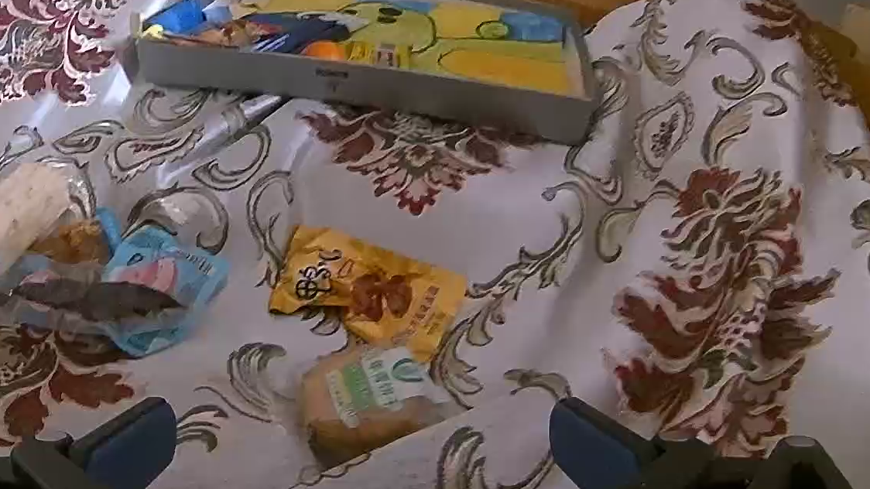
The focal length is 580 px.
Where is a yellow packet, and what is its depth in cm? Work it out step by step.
Location: (392, 297)
Endpoints: (285, 264), (452, 320)
Apparent size = sqrt((452 - 285)^2 + (320 - 264)^2) = 176 px
Actual size ≈ 9.7 cm
Distance = focal length * actual size / apparent size = 580 * 9.7 / 176 = 32.0 cm
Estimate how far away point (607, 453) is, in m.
0.098
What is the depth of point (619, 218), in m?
0.343
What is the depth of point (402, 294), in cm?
31.3
